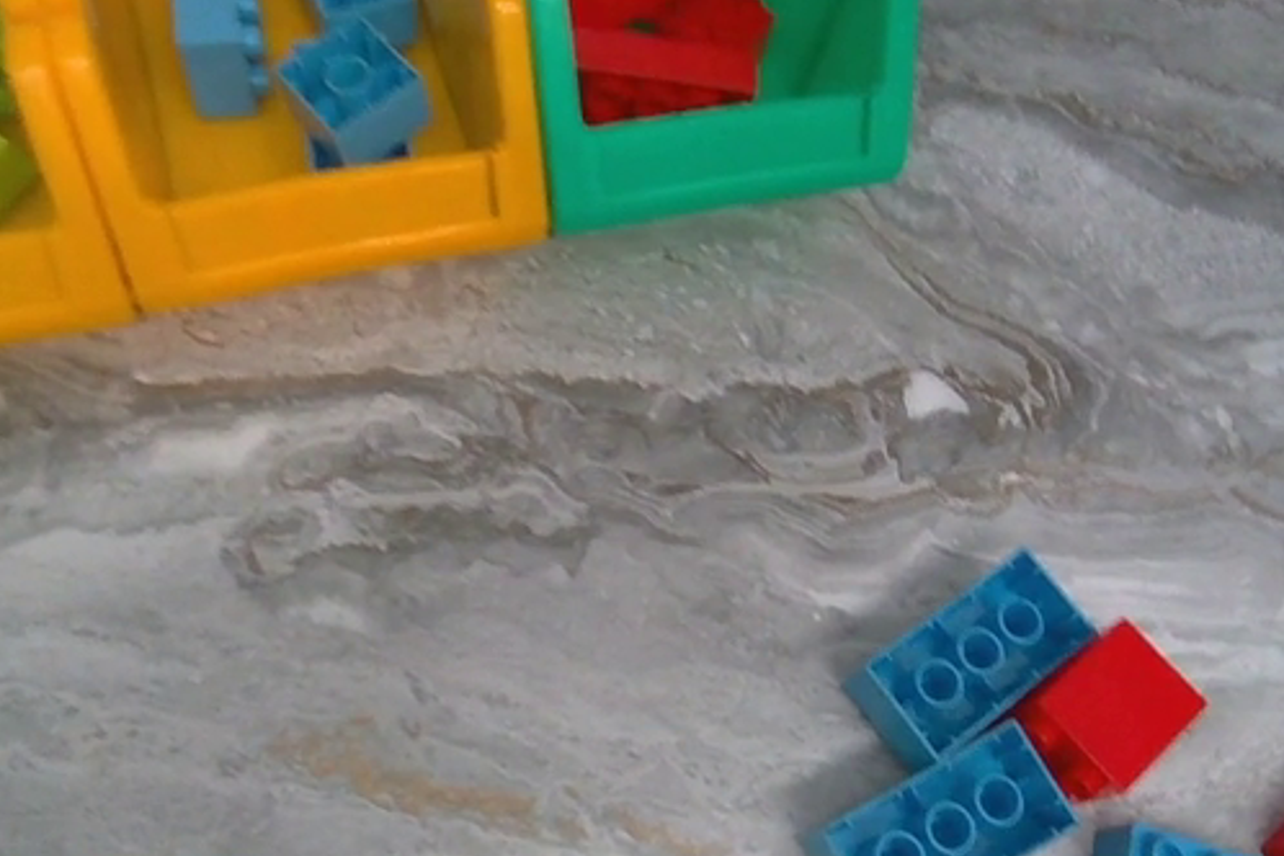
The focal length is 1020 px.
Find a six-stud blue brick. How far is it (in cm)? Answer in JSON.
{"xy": [960, 666], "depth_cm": 27.8}
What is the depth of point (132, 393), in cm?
30.2
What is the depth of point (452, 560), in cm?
29.5
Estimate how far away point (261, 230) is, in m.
0.281
